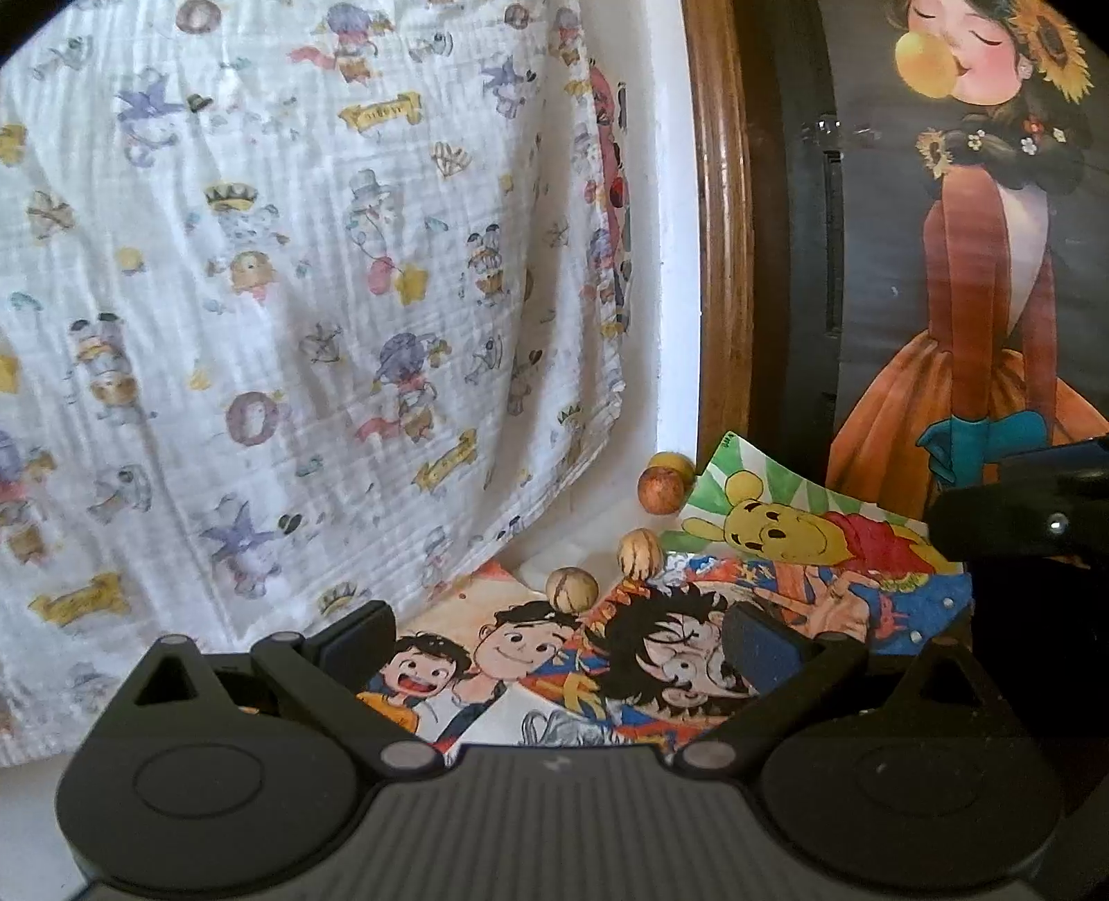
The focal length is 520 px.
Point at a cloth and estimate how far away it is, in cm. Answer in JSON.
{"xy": [313, 311], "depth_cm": 30.1}
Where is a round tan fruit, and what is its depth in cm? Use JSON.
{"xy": [572, 589], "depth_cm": 48.2}
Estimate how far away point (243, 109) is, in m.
0.220
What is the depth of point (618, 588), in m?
0.532
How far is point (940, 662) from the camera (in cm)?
7.2
